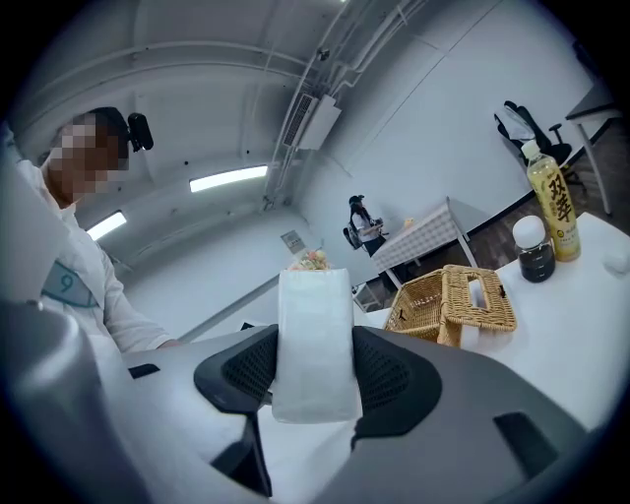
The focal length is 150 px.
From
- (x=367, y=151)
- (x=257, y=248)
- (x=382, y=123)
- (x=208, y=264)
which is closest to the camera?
(x=382, y=123)

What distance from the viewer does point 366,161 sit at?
85.48 inches

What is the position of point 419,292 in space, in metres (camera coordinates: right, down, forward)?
(0.279, 0.107, 0.342)

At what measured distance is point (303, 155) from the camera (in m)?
2.851

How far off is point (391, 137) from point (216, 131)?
252.2cm

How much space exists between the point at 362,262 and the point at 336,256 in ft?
2.330

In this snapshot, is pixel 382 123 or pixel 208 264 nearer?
pixel 382 123

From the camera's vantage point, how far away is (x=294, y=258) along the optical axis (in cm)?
326.1

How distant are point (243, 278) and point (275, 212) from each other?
70.05 inches

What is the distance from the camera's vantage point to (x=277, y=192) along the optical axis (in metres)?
3.125

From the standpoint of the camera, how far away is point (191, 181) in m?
1.402

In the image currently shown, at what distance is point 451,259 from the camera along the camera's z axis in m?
1.623

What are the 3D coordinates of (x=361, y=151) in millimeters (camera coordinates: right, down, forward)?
(774, -1684, 2130)

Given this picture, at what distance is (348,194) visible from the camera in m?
2.677

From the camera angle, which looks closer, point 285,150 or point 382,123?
point 382,123

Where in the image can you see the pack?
[315, 344]

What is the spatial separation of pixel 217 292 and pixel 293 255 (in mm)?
1715

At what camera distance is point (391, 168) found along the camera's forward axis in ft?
6.479
